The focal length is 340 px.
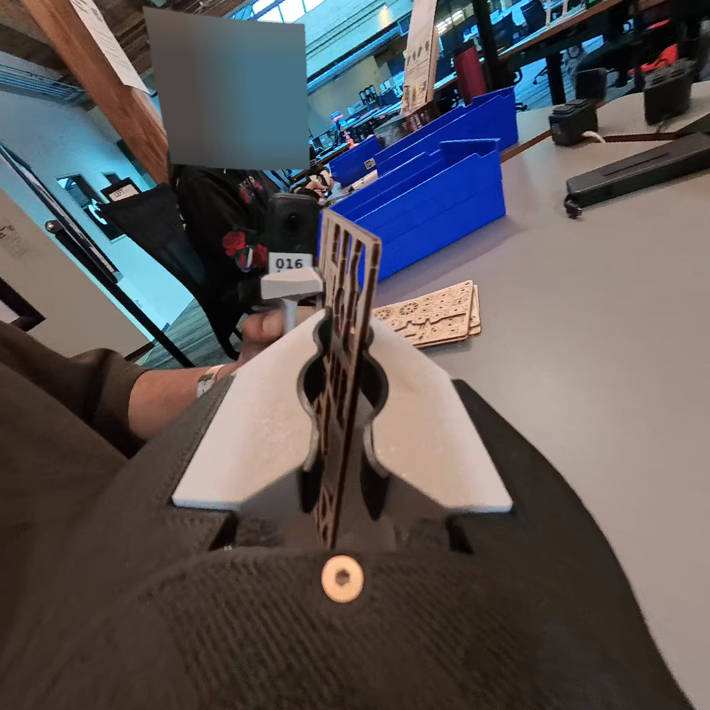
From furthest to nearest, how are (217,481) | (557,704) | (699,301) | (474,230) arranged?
(474,230)
(699,301)
(217,481)
(557,704)

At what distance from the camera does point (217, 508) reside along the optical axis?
2.51 inches

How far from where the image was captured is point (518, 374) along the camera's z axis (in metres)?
0.28

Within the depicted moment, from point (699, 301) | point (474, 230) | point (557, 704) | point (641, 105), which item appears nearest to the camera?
point (557, 704)

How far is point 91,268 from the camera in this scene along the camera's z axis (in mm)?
732

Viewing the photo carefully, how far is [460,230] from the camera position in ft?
1.66

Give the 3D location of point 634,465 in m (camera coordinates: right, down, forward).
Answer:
(0.151, 0.059, 0.195)

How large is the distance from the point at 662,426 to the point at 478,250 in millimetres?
315

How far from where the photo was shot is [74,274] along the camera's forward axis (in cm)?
340.1

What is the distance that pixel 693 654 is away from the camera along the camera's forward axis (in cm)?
14.0

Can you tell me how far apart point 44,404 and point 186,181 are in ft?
2.67

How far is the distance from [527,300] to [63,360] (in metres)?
0.48

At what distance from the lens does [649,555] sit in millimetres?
166

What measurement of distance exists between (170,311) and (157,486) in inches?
198.96

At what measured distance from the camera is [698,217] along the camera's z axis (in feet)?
1.04

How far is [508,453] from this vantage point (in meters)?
0.07

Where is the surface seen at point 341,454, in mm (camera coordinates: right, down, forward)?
(-5, 36, 128)

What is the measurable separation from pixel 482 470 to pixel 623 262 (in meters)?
0.34

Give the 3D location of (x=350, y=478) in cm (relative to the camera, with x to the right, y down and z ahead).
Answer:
(-0.4, 9.7, 27.9)

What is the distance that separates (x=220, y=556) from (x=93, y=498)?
1.028 feet

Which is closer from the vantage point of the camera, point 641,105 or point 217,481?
point 217,481

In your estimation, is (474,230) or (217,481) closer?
(217,481)
